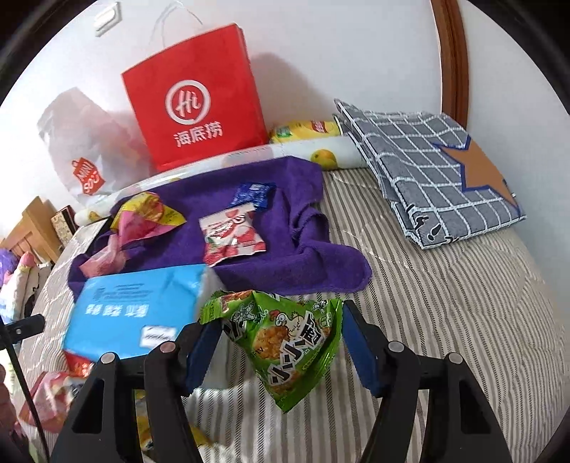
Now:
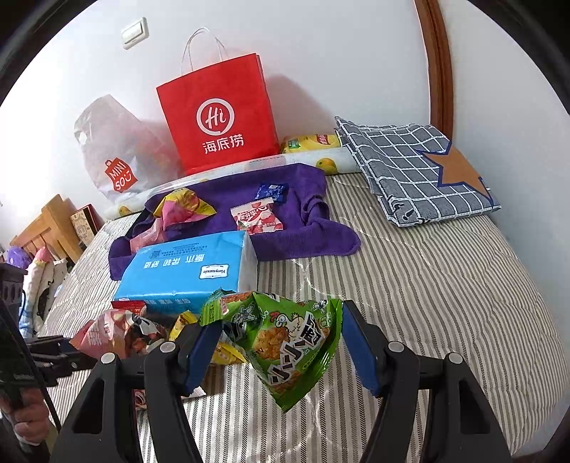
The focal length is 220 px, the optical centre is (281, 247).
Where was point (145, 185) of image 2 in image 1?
[114, 186]
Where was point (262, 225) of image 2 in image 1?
[236, 244]
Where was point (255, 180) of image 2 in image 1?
[236, 177]
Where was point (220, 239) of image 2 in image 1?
[171, 281]
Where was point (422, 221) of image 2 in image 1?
[450, 240]
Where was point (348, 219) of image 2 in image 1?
[353, 235]
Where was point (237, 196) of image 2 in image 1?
[213, 198]
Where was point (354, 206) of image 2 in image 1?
[361, 214]
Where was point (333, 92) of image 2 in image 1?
[332, 72]
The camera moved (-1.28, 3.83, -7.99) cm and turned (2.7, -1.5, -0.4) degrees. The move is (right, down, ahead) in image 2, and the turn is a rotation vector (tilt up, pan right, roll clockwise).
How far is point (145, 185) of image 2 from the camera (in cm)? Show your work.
Match in image 1: (114, 186)
Lens distortion: too large to triangulate
Depth by eye ~ 44.7 cm
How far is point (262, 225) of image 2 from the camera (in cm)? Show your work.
Match in image 1: (236, 244)
Lens distortion: small
Without the rotation = (236, 244) rotated by (-2.7, 1.5, 0.4) degrees = (242, 254)
Shift in y = 254 - 225 = 29 px
Pixels from centre = 254 - 247 = 7 px
Depth = (focal length * move down - pixels from centre * move ahead) / shift = (220 * 3.83 - 7 * (-7.99)) / 29 = (842.6 - (-55.93)) / 29 = 898.53 / 29 = 31.0 cm
